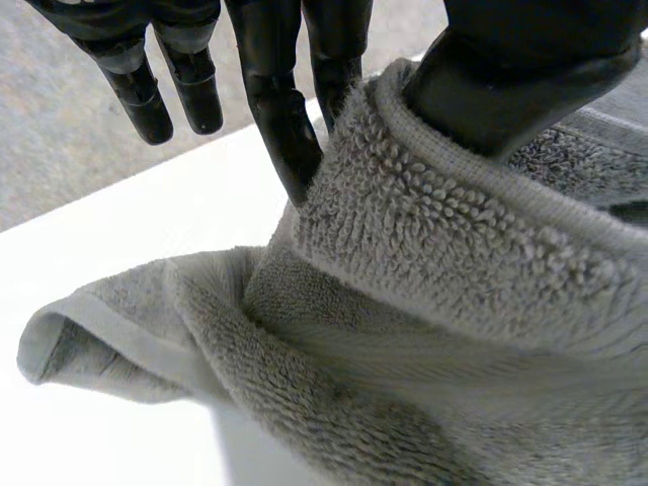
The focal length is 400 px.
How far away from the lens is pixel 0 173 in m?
0.558

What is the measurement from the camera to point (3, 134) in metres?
0.541

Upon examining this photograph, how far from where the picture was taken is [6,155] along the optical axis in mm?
552

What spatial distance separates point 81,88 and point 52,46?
5.7cm

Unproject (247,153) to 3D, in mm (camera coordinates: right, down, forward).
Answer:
(-111, -134, 572)

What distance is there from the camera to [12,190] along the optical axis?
1.878ft

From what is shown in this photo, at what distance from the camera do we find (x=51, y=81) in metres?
0.537

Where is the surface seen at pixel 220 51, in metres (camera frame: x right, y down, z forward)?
(-0.160, -0.299, 0.604)

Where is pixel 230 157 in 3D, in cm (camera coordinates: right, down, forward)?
(-13.8, -13.0, 57.9)

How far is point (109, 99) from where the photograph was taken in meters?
0.573

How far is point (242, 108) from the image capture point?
0.652 metres

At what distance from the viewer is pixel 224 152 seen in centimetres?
60.1

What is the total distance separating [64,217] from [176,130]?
0.208 metres

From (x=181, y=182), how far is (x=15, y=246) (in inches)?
9.10

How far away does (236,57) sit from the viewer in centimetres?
61.4
